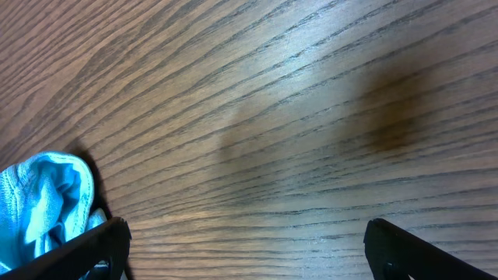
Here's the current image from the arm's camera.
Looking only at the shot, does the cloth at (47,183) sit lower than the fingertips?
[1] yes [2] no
[2]
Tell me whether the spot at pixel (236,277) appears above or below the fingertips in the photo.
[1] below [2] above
[1]
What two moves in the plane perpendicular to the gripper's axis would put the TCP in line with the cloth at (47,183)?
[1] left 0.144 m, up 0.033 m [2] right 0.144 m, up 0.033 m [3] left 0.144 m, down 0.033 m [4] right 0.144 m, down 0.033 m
[3]
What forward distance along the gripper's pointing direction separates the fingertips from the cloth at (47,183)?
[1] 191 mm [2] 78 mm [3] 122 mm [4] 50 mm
[2]
